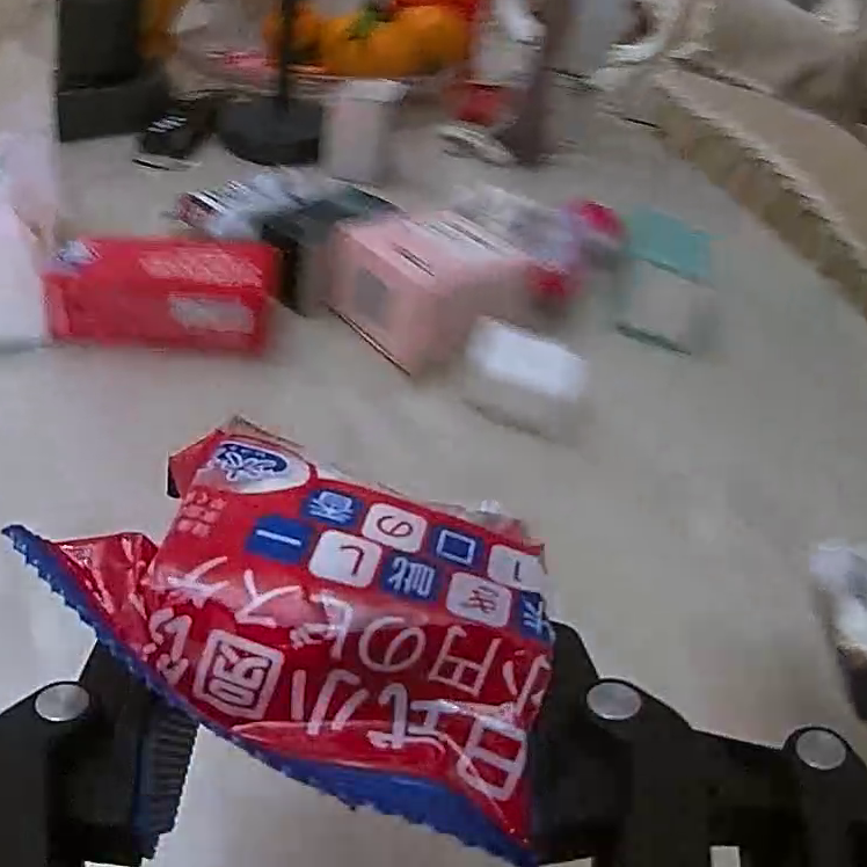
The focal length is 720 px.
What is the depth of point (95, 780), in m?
0.07
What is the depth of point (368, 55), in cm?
58.2
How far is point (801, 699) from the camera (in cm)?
21.0
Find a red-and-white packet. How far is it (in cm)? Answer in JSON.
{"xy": [365, 638], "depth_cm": 7.7}
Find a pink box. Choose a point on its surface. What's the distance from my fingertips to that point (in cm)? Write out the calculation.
Where the fingertips would meet: pixel (334, 587), depth ≈ 13.1 cm
Pink box: pixel (416, 282), depth ≈ 31.0 cm
Forward = object depth - fingertip depth = 31.0 - 13.1 = 17.9 cm
Right of the fingertips ≈ 3.6 cm
Down from the fingertips ≈ -8.7 cm
Distance = √(forward² + right² + down²) = √(17.9² + 3.6² + (-8.7)²) = 20.2 cm
